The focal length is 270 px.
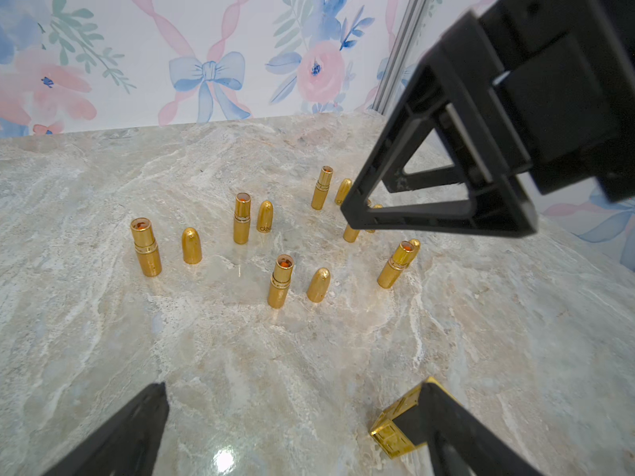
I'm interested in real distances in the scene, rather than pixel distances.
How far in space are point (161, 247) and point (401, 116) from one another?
27.7 centimetres

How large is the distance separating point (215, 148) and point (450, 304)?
42.0 cm

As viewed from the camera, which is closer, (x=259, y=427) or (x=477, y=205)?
(x=477, y=205)

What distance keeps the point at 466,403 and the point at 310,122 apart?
0.553 m

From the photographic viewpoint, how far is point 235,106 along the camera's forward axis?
54.9cm

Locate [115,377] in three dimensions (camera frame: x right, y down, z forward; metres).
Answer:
(-0.156, 0.101, 0.191)

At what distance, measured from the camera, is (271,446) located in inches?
7.54

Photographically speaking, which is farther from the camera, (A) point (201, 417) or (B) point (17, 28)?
(B) point (17, 28)

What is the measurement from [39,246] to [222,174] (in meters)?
0.231

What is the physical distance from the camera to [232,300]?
26.4 cm

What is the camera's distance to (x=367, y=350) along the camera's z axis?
26.7 cm

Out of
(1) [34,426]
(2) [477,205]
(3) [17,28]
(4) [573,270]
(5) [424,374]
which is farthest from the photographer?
(4) [573,270]

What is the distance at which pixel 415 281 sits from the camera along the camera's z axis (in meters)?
0.352

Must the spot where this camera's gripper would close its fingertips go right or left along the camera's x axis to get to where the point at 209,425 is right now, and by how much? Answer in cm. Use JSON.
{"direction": "left", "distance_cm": 7.1}

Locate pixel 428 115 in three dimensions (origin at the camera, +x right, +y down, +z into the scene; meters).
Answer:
(0.042, -0.045, 0.109)

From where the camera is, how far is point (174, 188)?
35.6 cm

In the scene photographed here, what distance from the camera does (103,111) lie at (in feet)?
1.351

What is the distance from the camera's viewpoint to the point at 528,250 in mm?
470

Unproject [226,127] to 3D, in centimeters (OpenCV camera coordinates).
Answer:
(-18.0, -20.2, 51.0)

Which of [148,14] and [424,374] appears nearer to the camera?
[424,374]

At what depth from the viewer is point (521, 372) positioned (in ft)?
0.983

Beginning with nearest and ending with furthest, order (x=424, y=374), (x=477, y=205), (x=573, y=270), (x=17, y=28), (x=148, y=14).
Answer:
(x=477, y=205), (x=424, y=374), (x=17, y=28), (x=148, y=14), (x=573, y=270)

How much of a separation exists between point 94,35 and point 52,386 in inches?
17.04

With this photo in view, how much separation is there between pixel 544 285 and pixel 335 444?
385 millimetres

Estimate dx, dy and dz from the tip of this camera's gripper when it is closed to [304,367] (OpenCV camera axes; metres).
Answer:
(-0.004, 0.057, 0.143)

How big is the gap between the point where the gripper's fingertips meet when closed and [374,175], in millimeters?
97

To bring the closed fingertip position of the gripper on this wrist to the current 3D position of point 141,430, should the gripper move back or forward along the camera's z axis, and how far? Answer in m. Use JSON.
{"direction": "back", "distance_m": 0.021}
